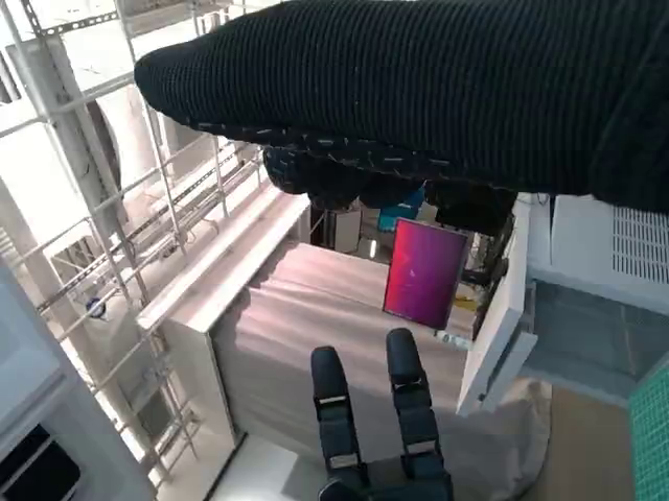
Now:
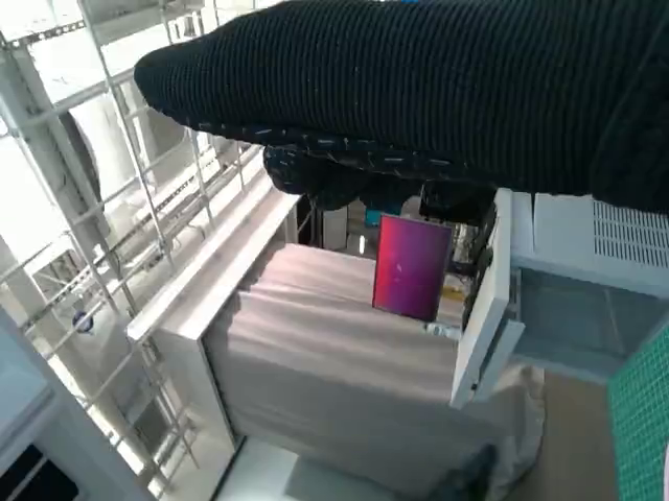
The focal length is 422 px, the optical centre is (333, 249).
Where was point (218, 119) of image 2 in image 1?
on the gripper
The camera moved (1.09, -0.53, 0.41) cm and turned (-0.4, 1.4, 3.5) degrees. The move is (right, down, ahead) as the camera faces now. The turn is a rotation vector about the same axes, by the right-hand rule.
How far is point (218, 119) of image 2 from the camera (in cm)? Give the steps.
Match in image 1: it moves with the camera, so can't triangulate
Estimated depth ≈ 8.4 cm
